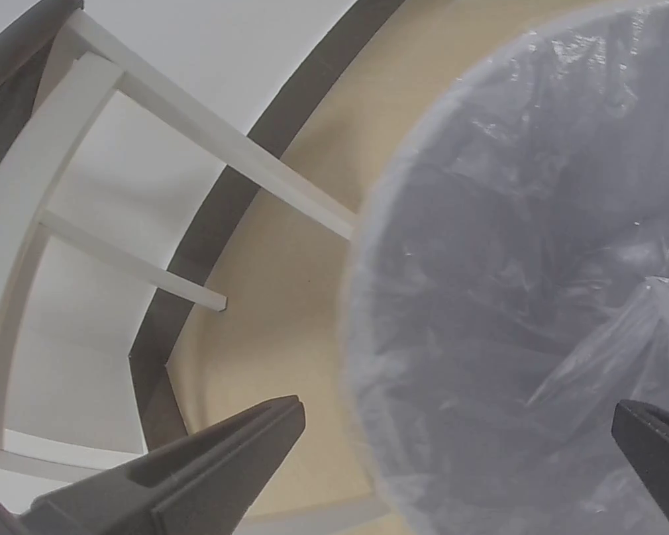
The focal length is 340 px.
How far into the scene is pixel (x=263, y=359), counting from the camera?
Roughly 56.3 centimetres.
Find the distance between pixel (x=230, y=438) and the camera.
Roughly 7.7 centimetres.
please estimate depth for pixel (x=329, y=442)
Roughly 41.8 centimetres.
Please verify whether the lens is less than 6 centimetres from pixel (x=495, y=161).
No.
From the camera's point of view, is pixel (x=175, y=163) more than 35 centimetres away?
Yes.
